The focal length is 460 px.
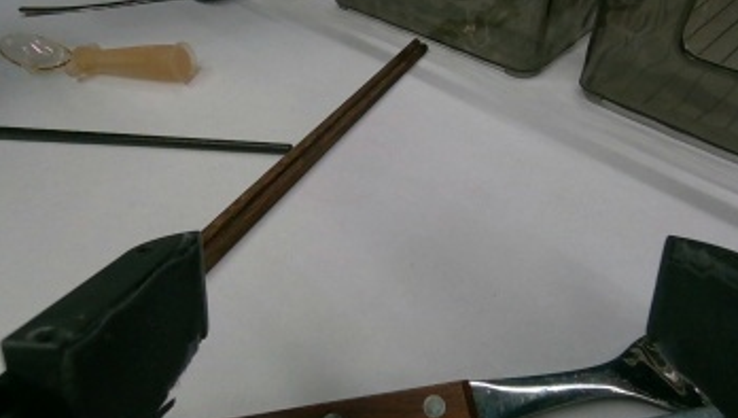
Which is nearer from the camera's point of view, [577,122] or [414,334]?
[414,334]

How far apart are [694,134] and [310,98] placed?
0.169 metres

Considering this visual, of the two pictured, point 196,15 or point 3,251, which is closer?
point 3,251

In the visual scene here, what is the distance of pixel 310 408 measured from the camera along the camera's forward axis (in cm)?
12.2

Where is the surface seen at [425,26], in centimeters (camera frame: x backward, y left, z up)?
(-24.8, -3.0, 9.8)

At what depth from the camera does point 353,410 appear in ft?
0.394

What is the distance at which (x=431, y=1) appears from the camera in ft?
0.766

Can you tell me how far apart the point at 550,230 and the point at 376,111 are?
100 millimetres

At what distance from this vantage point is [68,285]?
0.174 m

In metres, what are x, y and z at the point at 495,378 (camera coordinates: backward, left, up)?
(-0.128, -0.036, -0.048)

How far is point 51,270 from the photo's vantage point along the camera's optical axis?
181mm

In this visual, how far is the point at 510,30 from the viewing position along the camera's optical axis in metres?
0.210

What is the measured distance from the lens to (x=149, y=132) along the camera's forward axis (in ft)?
0.766

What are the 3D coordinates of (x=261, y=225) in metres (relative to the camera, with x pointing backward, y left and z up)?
(-0.181, 0.042, -0.007)

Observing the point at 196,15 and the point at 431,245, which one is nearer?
the point at 431,245

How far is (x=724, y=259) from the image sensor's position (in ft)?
0.236

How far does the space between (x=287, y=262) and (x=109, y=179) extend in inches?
4.18

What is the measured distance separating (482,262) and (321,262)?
57 millimetres

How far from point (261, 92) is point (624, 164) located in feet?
0.575

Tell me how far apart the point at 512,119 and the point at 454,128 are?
0.025m

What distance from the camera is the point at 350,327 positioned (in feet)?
0.481

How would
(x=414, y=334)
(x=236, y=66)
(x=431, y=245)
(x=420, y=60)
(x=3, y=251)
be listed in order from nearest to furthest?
1. (x=414, y=334)
2. (x=431, y=245)
3. (x=3, y=251)
4. (x=420, y=60)
5. (x=236, y=66)

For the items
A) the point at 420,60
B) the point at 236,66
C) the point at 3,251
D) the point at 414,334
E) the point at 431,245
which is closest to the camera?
the point at 414,334
